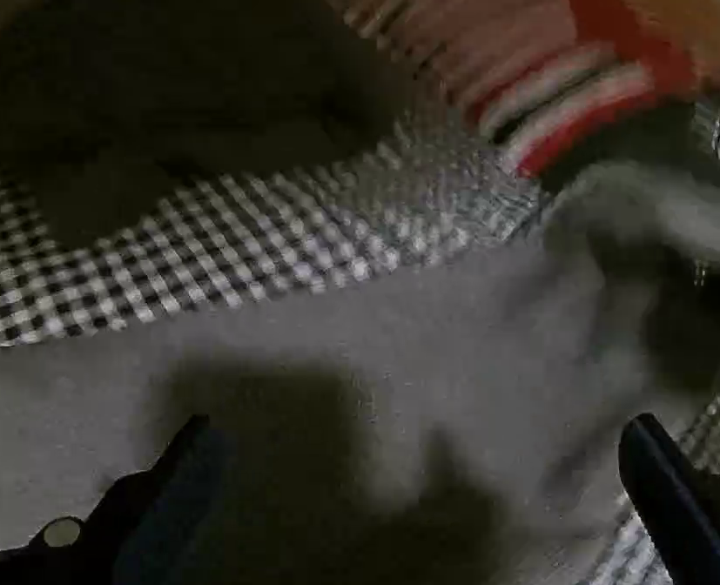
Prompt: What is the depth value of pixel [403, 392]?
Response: approx. 0.271 meters

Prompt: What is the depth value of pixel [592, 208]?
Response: approx. 0.412 meters

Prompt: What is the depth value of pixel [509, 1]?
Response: approx. 0.533 meters

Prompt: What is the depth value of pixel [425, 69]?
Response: approx. 0.521 meters

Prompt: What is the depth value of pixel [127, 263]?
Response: approx. 0.275 meters

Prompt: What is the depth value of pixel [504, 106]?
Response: approx. 0.480 meters

